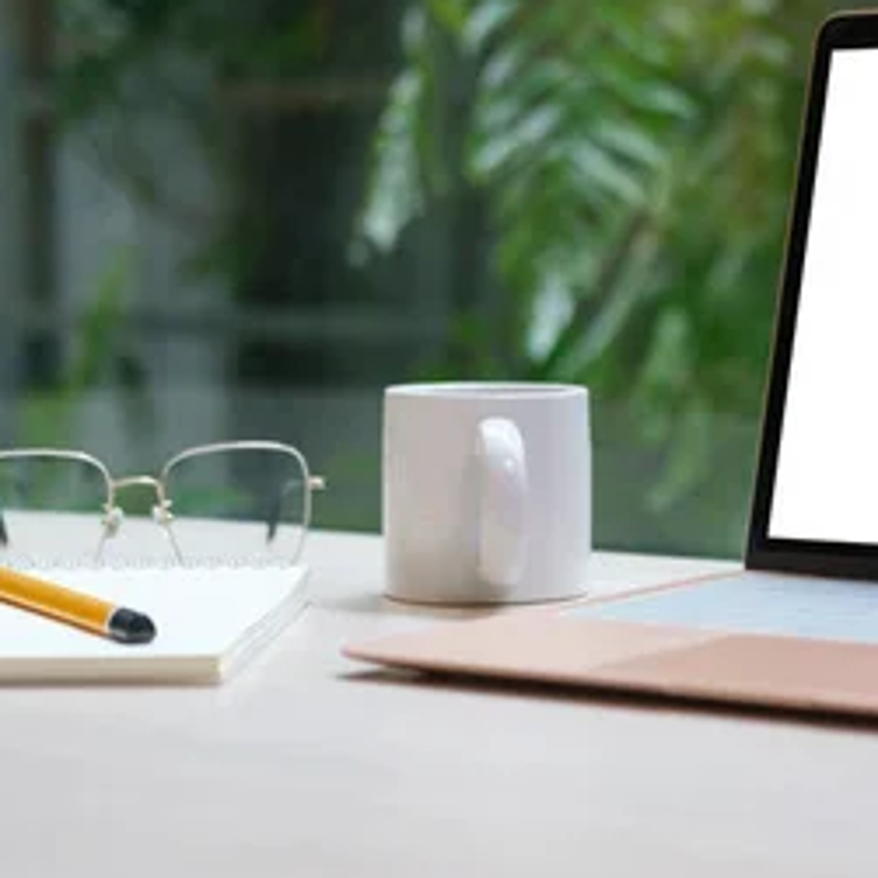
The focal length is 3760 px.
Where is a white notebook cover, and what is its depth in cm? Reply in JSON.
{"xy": [36, 645], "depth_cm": 116.4}
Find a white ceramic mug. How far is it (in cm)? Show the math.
Location: (487, 491)
Edge pixels: (477, 603), (494, 386)
Size in the image = sqrt((494 - 477)^2 + (603 - 386)^2) = 218 px
True size ≈ 7.4 cm
Depth = focal length * true size / size in the image = 3760 * 7.4 / 218 = 127.6 cm
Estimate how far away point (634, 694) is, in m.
1.106
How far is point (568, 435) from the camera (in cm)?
128.5
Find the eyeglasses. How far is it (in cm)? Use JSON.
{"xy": [99, 522], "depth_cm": 158.5}
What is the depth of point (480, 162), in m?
2.163
